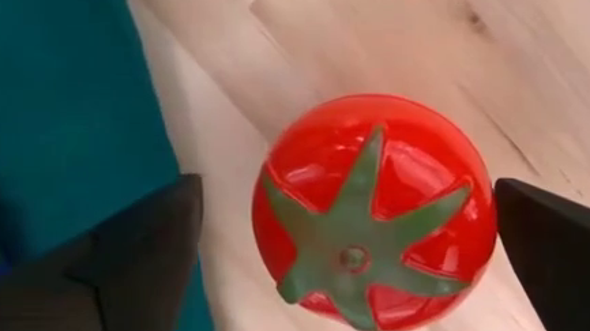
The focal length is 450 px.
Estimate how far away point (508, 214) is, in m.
0.102
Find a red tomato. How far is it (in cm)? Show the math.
Location: (375, 224)
Edge pixels: (262, 167), (489, 257)
Span in pixels = √((489 - 262)² + (257 - 167)²) = 244 px
True span ≈ 5.0 cm
Distance from the camera = focal length × true span / span in pixels = 450 × 5.0 / 244 = 9.2 cm
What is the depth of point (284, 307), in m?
0.145
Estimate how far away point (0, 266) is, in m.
0.133
